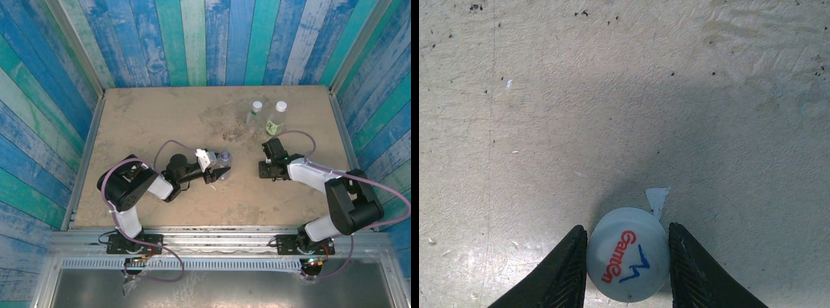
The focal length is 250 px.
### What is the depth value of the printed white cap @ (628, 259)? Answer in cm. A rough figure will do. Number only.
9

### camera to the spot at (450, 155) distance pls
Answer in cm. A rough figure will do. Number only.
10

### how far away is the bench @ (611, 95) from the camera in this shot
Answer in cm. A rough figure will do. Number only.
10

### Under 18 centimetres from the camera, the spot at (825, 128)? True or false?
true

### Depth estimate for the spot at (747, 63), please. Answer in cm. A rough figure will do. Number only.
10

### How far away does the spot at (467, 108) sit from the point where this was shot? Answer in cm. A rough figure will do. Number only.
10

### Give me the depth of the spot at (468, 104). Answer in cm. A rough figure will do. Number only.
10

